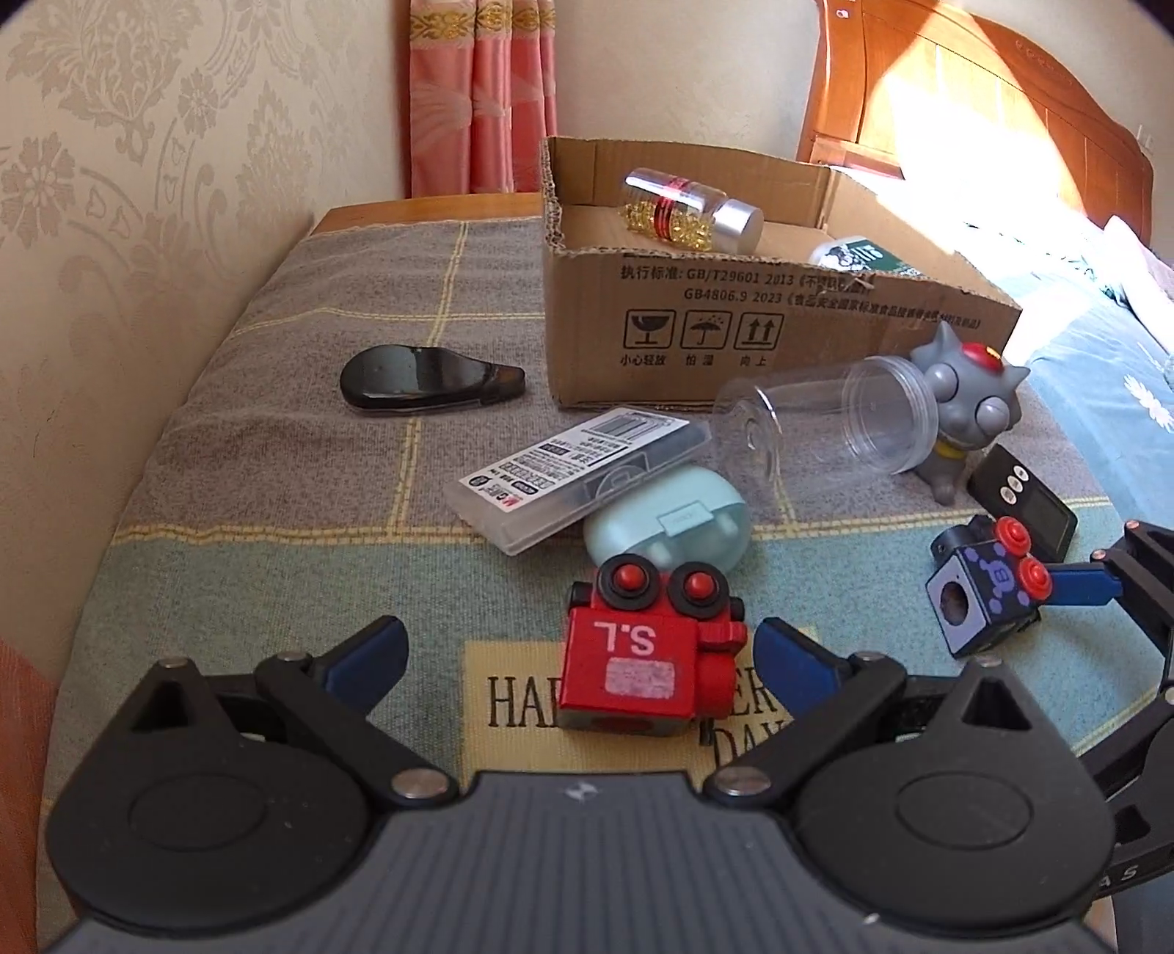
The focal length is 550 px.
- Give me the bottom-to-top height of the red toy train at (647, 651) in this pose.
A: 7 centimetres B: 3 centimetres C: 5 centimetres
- B
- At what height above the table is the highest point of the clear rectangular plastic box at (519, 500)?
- 3 centimetres
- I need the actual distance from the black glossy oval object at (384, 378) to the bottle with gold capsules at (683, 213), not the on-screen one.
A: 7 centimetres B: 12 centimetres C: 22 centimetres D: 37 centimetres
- C
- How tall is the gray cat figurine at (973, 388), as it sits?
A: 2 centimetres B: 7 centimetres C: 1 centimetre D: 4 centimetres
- B
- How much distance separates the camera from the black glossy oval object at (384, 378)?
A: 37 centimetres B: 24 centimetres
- B
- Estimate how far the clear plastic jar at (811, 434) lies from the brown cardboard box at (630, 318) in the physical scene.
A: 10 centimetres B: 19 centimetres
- A
